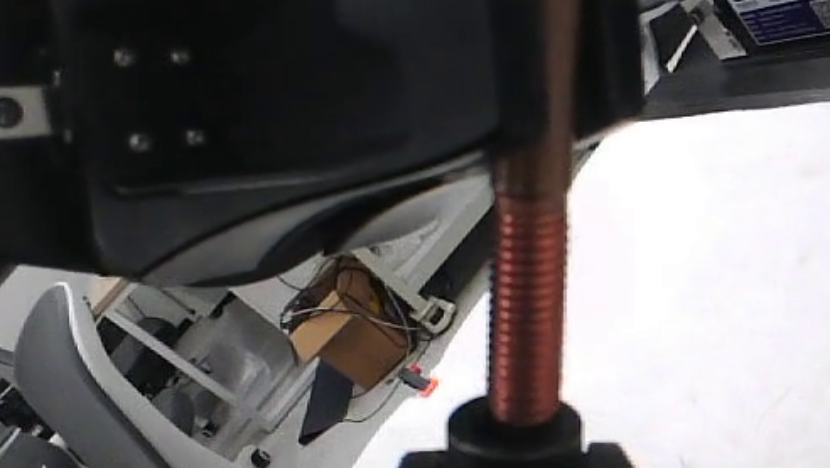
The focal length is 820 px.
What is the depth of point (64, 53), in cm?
12.8
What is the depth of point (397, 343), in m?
2.889
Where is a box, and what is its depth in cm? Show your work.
Pixel: (361, 348)
Endpoints: (313, 284), (377, 384)
Size in the image = sqrt((377 - 313)**2 + (384 - 284)**2) = 119 px
Physical size ~ 43.3 cm
Distance = focal length * physical size / size in the image = 820 * 43.3 / 119 = 298.4 cm
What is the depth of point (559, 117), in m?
0.094
